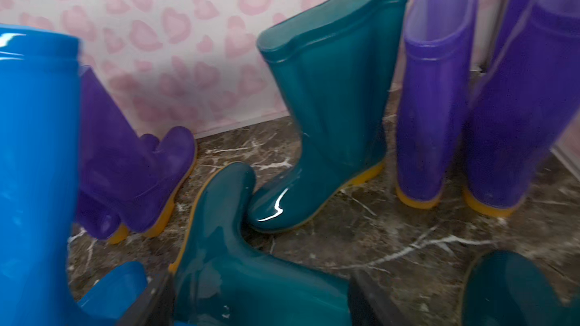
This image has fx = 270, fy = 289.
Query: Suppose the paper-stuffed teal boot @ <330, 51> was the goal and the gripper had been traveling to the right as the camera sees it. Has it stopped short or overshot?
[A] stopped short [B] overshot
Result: [A] stopped short
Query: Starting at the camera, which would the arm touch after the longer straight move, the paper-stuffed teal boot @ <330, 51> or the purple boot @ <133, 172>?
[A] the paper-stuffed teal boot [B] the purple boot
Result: [B] the purple boot
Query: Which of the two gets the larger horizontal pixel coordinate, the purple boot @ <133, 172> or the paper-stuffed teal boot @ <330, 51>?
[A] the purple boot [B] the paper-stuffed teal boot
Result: [B] the paper-stuffed teal boot
